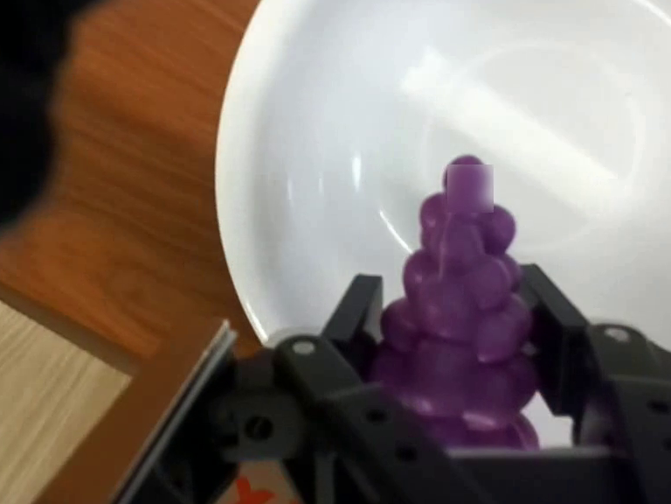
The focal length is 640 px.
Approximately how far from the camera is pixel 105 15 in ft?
0.810

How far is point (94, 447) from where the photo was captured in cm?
9.4

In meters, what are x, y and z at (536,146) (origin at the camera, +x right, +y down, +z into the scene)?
(0.078, -0.041, 0.247)

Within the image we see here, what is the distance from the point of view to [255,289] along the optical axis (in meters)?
0.208

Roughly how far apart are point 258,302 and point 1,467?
0.140m

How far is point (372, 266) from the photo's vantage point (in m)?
0.256

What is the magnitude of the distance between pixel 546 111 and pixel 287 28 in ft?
0.351

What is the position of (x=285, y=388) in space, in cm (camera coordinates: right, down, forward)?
(-0.9, 2.5, 11.7)

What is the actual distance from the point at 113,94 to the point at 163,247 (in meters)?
0.067

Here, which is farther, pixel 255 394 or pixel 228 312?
pixel 228 312

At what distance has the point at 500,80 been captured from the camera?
0.240 m

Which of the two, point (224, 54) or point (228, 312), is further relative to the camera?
point (228, 312)

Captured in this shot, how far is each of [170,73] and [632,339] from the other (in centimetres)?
19.8

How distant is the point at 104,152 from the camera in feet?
0.881

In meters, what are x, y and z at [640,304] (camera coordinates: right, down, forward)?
(0.119, 0.020, 0.249)

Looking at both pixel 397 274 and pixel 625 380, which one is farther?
pixel 397 274

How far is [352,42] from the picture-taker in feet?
0.737

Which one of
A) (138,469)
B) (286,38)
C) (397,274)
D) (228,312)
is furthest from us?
(228,312)

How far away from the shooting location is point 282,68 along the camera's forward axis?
0.667 ft

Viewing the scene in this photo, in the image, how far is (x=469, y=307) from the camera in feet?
0.481

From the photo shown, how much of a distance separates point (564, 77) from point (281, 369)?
6.92 inches

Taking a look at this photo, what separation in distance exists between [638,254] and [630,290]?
0.015 m

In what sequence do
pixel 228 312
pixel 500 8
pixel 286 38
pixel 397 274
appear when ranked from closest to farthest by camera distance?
1. pixel 286 38
2. pixel 500 8
3. pixel 397 274
4. pixel 228 312
